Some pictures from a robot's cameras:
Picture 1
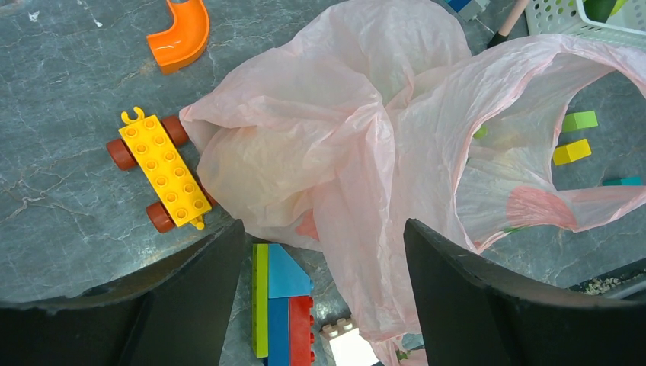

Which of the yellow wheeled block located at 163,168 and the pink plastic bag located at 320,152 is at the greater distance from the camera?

yellow wheeled block

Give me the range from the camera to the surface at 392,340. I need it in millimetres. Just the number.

219

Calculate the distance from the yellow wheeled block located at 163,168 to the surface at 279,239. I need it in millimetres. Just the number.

118

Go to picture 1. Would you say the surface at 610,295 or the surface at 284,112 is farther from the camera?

surface at 610,295

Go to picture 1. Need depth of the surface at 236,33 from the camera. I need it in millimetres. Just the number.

351

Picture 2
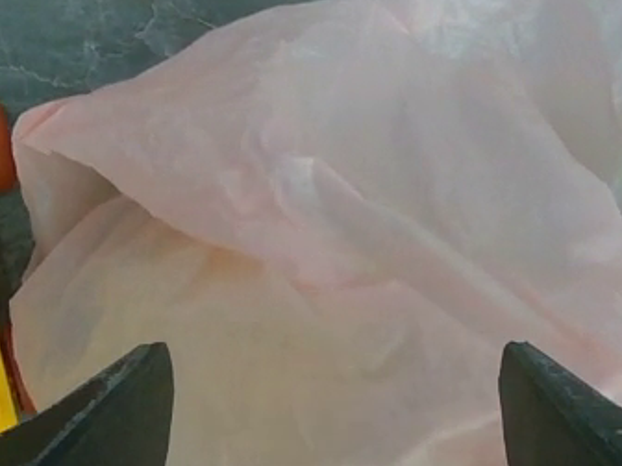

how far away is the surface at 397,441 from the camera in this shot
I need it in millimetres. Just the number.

154

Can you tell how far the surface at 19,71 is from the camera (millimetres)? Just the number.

251

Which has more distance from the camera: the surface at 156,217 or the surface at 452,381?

surface at 156,217

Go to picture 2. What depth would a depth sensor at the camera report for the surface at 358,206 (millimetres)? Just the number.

188

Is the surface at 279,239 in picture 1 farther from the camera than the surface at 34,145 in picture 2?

yes

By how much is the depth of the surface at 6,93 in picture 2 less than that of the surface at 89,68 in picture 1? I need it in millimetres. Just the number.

48

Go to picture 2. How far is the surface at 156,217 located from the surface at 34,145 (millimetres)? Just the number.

38

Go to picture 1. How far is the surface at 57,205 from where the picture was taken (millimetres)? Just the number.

273

